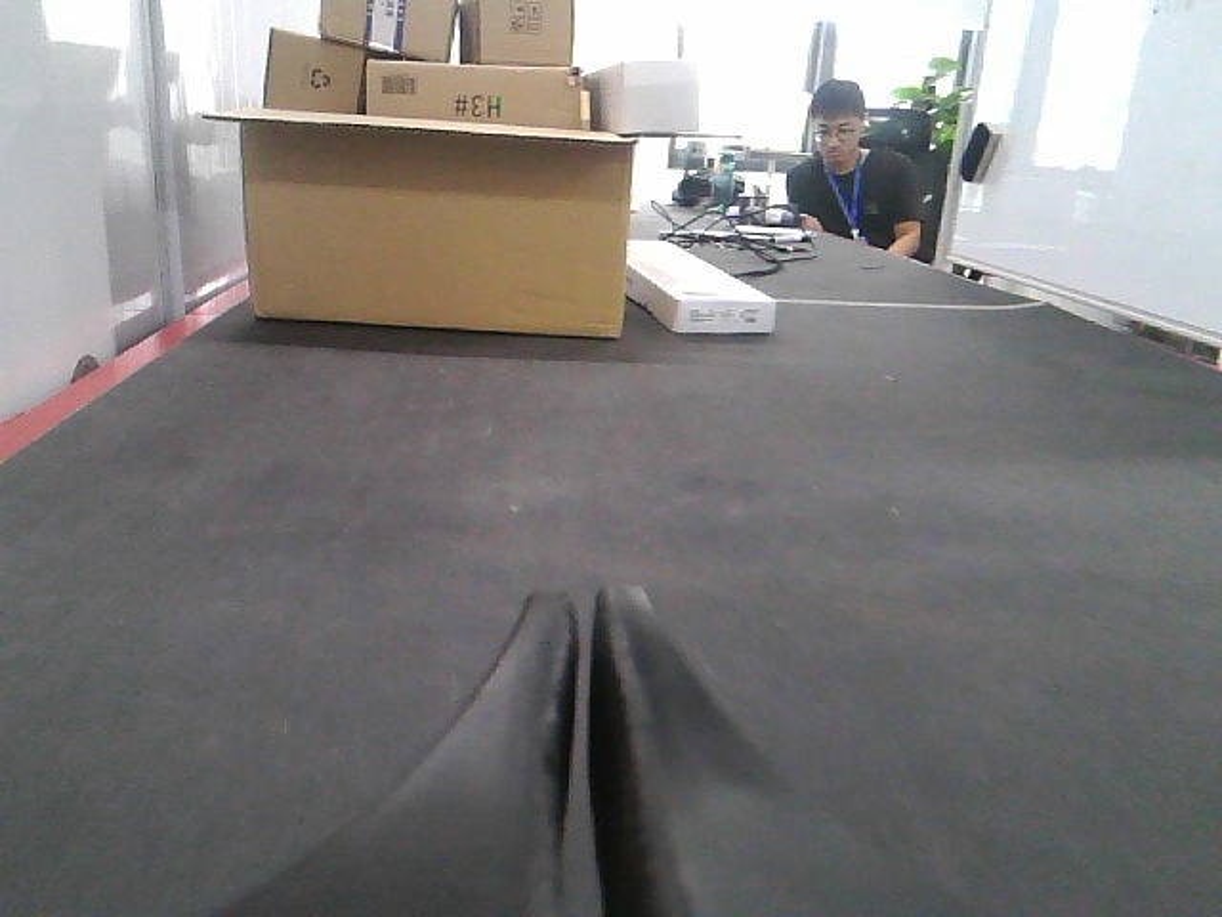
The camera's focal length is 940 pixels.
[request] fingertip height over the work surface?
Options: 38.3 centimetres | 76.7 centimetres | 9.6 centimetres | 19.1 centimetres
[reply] 19.1 centimetres
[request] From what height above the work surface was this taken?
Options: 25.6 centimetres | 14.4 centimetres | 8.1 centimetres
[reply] 25.6 centimetres
